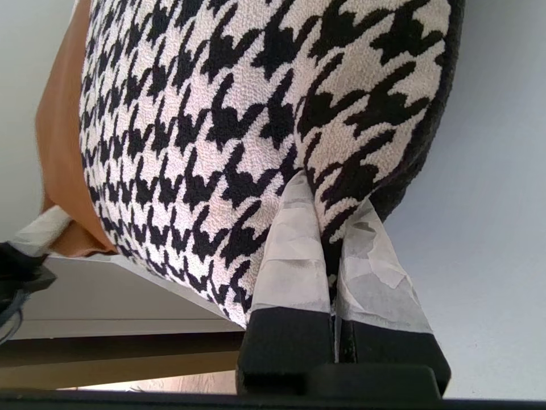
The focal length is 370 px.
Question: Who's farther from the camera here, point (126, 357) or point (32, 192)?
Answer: point (126, 357)

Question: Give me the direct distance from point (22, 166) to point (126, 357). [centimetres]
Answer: 42.4 centimetres

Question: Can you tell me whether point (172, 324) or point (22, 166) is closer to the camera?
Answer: point (22, 166)

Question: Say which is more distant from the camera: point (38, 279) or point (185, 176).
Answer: point (38, 279)

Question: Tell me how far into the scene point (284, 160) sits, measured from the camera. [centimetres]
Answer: 15.1 centimetres

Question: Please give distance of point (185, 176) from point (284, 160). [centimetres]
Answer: 6.1 centimetres

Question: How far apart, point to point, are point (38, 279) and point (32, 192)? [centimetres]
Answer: 16.4 centimetres

